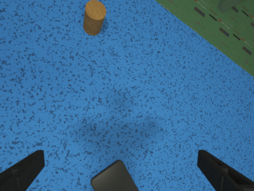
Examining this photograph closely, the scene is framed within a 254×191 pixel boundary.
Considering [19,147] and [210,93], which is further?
[210,93]

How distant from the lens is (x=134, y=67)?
389 millimetres

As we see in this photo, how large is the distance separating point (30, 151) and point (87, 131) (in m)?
0.10

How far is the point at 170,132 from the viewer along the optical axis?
397mm

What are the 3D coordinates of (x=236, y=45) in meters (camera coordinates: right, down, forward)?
(1.090, -0.495, 1.654)

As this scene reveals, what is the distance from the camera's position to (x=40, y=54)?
329 millimetres

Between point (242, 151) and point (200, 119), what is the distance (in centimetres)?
16.0

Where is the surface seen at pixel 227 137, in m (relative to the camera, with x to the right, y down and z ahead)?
(0.269, 0.113, 0.449)

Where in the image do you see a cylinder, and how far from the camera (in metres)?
[94,17], 0.306 metres

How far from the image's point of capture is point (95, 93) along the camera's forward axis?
1.161ft

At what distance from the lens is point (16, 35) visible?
12.59 inches

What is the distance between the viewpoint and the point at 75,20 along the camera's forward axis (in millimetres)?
359

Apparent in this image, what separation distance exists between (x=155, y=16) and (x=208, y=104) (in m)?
0.27

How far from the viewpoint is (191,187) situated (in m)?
0.40

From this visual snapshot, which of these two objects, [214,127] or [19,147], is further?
[214,127]

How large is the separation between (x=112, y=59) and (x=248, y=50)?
187.0 centimetres

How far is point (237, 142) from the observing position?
0.46 metres

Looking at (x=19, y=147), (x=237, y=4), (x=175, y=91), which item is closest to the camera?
(x=19, y=147)
